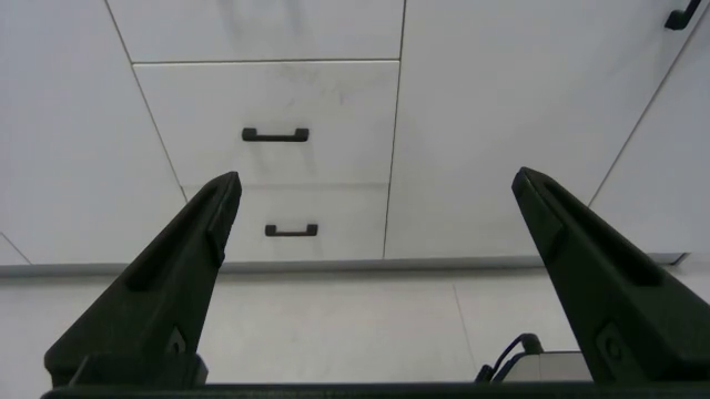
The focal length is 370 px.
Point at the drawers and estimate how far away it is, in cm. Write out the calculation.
Location: (266, 122)
Endpoints: (158, 126), (393, 120)
Size in the image = √((393 - 158)² + (126 - 120)²) = 235 px
True size ≈ 36.1 cm
Distance from the camera = focal length × true size / size in the image = 370 × 36.1 / 235 = 56.8 cm
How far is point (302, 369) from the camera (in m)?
0.717
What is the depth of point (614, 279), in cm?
8.4
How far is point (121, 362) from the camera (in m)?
0.066
